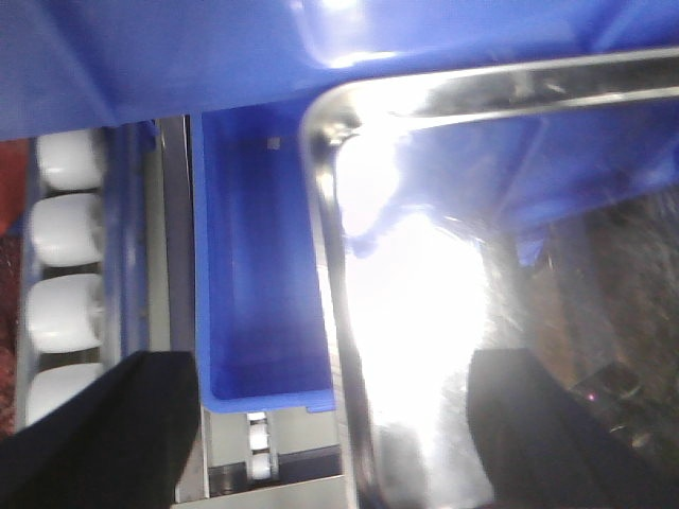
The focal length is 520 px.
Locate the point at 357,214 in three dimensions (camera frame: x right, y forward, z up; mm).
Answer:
(14, 252, 8)

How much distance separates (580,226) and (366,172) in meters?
0.11

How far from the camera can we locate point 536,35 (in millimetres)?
231

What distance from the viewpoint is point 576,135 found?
0.26 metres

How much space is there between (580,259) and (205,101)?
19.3cm

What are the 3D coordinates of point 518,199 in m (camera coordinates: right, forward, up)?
(0.098, 0.272, 0.017)

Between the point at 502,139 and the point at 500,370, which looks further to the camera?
the point at 502,139

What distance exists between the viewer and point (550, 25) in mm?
227

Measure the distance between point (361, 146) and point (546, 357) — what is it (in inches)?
5.10

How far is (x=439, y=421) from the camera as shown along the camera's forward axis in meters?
0.23

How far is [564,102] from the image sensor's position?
0.826 feet

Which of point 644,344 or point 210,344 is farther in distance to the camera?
point 210,344

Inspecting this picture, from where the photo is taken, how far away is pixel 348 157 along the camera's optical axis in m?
0.25

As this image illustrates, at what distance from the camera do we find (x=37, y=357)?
232mm

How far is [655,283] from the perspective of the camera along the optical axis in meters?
0.25

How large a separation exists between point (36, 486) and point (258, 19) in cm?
17.1

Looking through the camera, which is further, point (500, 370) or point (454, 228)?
point (454, 228)

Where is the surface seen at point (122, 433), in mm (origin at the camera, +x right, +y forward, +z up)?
(-35, 91, -34)

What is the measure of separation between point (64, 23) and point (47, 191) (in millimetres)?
106

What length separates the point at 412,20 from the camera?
0.21m

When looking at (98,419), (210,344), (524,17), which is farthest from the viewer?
(210,344)

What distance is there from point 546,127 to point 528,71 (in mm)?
33

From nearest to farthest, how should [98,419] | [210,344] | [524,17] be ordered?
1. [98,419]
2. [524,17]
3. [210,344]
